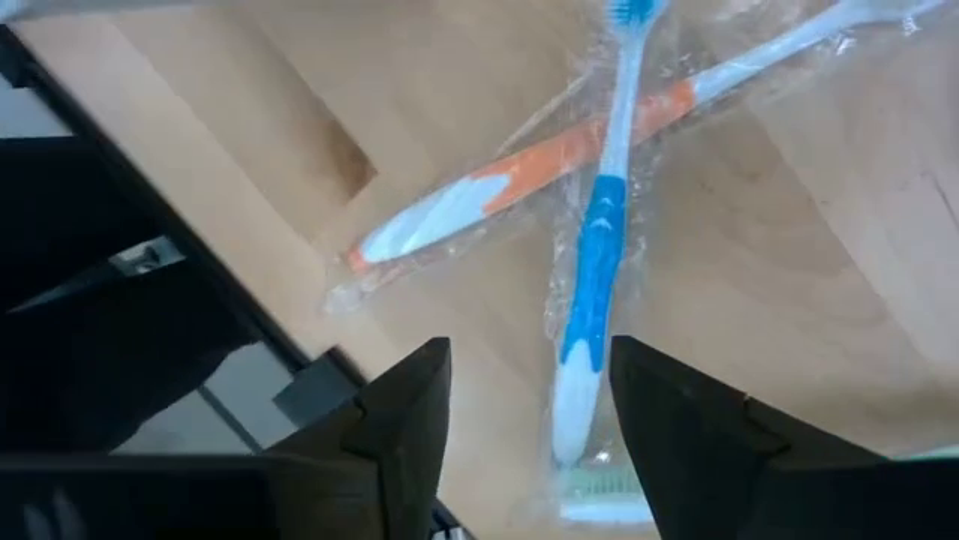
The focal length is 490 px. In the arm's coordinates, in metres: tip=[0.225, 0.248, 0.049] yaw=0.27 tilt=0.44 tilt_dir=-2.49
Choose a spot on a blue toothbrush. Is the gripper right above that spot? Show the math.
Blue toothbrush: at (598, 285)
Where the gripper would land: (572, 276)
Error right in the image ≈ 0.008 m
Error up in the image ≈ 0.000 m
Image right, in the arm's axes = (cos(yaw), sin(yaw)) = (cos(0.27), sin(0.27)) = (0.964, 0.267)
Image up, in the arm's axes = (-sin(yaw), cos(yaw)) = (-0.267, 0.964)
Move = error right · image right + error up · image up = 0.008 · (0.964, 0.267) + 0.000 · (-0.267, 0.964) = (0.008, 0.002) m
New position = tip + move = (0.225, 0.248) + (0.008, 0.002) = (0.233, 0.250) m
Length of the move = √(0.008² + 0.002²) = 0.008 m
Lined up (within 0.02 m)? 0.008 < 0.02, so yes
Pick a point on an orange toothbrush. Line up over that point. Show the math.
Orange toothbrush: at (517, 179)
Where the gripper would land: (572, 276)
Error right in the image ≈ -0.020 m
Error up in the image ≈ 0.024 m
Image right, in the arm's axes = (cos(yaw), sin(yaw)) = (cos(0.27), sin(0.27)) = (0.964, 0.267)
Image up, in the arm's axes = (-sin(yaw), cos(yaw)) = (-0.267, 0.964)
Move = error right · image right + error up · image up = -0.020 · (0.964, 0.267) + 0.024 · (-0.267, 0.964) = (-0.026, 0.018) m
New position = tip + move = (0.225, 0.248) + (-0.026, 0.018) = (0.199, 0.266) m
Length of the move = √((-0.026)² + 0.018²) = 0.032 m
Already lined up (within 0.02 m)? 0.032 ≥ 0.02, so no
